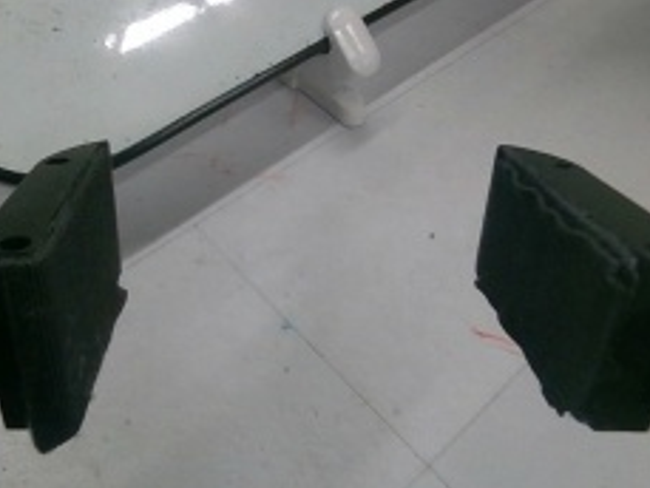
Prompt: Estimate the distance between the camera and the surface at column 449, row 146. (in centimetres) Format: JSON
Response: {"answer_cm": 21.5}

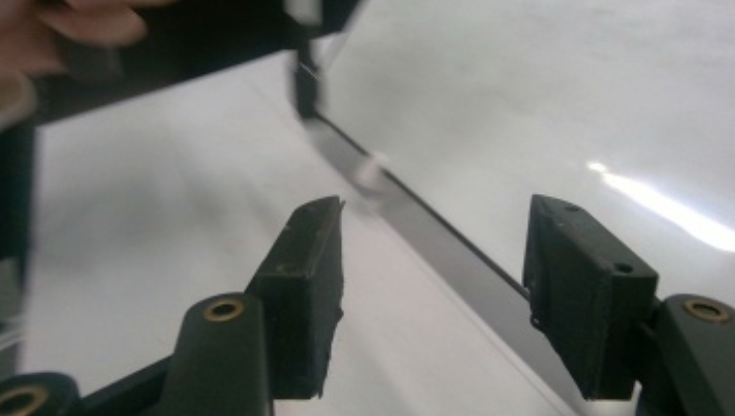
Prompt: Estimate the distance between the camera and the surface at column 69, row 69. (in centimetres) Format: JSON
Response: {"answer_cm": 23.3}

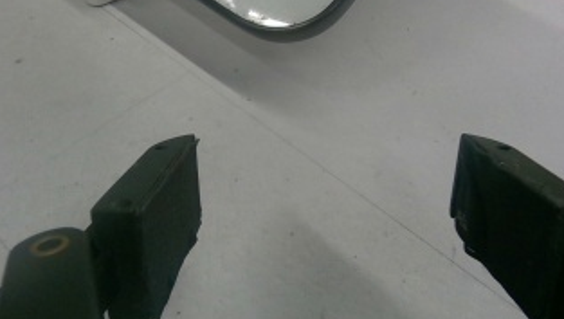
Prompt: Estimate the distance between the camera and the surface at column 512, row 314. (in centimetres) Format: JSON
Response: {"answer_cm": 13.5}

